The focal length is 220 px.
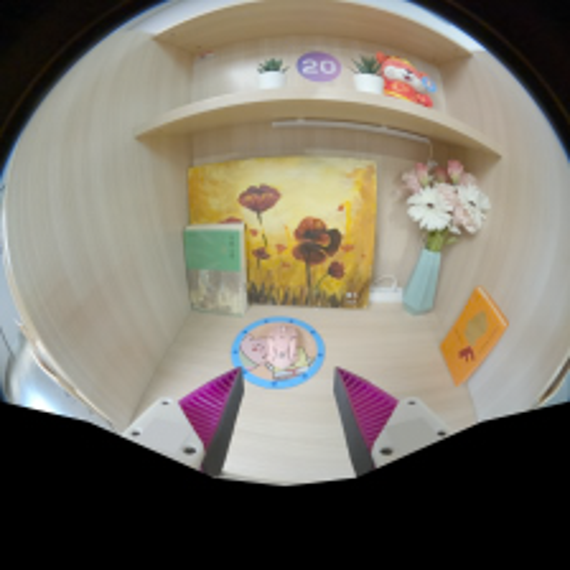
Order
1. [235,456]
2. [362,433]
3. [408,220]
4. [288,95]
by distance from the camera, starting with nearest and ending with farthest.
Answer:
[362,433]
[288,95]
[235,456]
[408,220]

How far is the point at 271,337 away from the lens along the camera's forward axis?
491 mm

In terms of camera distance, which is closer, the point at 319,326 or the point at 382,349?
the point at 382,349

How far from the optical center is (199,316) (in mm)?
606

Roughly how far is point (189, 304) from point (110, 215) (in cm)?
37.5

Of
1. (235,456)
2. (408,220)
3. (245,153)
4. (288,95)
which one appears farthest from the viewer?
(408,220)

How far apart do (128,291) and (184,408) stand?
0.378 m

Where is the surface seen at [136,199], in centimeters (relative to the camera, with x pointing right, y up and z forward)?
(-30.3, 17.1, 35.1)

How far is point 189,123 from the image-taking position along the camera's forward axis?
0.337 meters

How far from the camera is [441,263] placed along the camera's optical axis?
0.536 meters

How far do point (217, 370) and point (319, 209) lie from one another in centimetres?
44.2

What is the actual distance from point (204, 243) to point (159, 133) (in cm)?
31.4

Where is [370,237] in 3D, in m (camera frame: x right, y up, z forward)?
(0.211, 0.116, 0.520)

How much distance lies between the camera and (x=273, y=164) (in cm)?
48.8

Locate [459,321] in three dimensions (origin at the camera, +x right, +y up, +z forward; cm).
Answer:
(40.4, -8.7, 39.2)

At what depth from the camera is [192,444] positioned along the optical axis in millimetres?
65

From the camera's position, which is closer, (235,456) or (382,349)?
(235,456)

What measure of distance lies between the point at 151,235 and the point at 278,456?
0.510 meters

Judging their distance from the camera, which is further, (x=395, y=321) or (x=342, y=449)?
(x=395, y=321)

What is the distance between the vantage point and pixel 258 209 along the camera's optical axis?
53.9 centimetres

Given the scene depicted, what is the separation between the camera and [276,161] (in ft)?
1.590

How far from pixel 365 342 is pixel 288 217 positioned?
359mm

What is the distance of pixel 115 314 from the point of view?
323 mm
